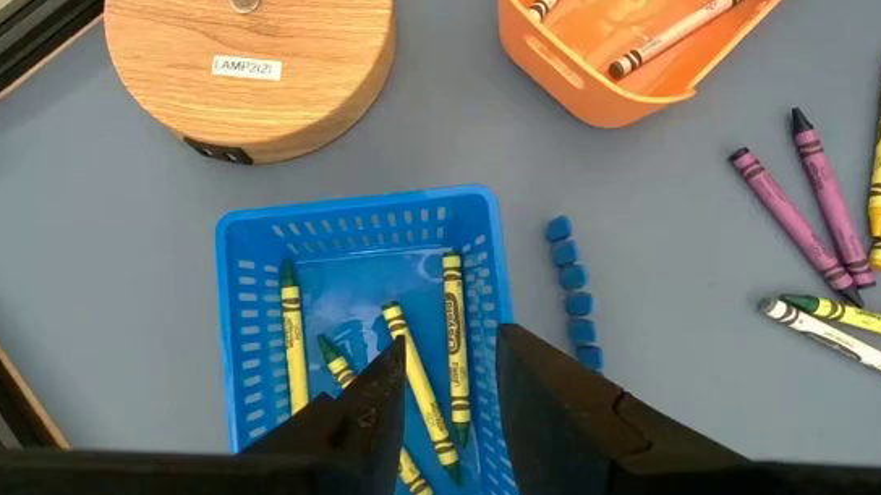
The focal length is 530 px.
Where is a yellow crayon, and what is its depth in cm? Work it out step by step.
Position in the image: (428, 406)
Endpoints: (389, 305), (459, 484)
Size in pixels = √((459 − 389)² + (484 − 305)²) = 192 px
Physical size ≈ 8.9 cm
Distance from the camera = focal length × physical size ÷ size in pixels = 530 × 8.9 ÷ 192 = 24.6 cm
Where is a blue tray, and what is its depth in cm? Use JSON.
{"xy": [363, 245], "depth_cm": 25.0}
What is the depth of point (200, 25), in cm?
24.4
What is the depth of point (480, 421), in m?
0.243
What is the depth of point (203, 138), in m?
0.239
